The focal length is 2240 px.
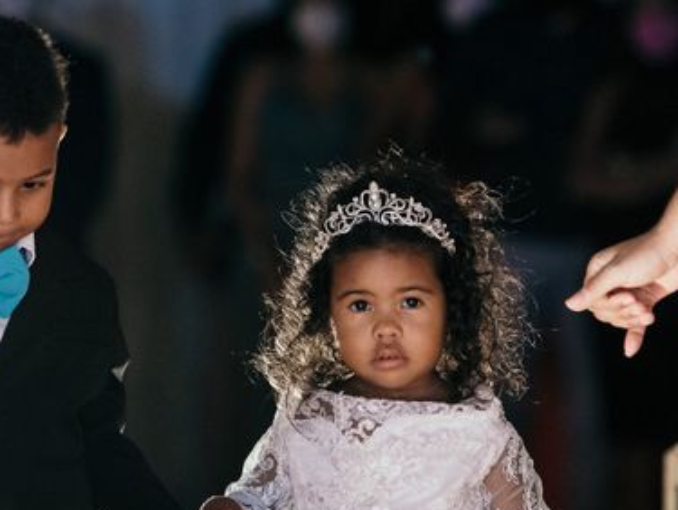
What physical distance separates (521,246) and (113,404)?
113 inches

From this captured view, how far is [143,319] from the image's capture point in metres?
7.24

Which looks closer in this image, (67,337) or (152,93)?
(67,337)

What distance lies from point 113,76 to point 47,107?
3296 millimetres

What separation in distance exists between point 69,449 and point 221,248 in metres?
3.08

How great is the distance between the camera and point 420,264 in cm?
404

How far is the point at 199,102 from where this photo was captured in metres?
6.93

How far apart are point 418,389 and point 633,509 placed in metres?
3.01

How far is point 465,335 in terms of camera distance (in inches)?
162

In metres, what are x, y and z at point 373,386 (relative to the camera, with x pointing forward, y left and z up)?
(4.02, -0.06, -0.23)

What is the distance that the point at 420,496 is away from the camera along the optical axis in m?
3.90

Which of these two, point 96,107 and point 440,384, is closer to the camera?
point 440,384

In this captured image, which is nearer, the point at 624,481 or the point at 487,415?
the point at 487,415

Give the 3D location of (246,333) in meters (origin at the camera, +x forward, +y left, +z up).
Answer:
(7.00, 0.29, -0.25)

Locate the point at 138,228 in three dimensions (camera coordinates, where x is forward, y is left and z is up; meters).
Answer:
(7.22, 0.65, 0.08)

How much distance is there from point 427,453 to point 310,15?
311 centimetres

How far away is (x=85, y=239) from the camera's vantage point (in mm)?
6938

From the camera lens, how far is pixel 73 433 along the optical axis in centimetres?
396

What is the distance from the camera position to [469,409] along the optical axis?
3964mm

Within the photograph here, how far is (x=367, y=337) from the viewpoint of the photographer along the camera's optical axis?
396 cm

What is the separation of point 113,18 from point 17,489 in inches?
141
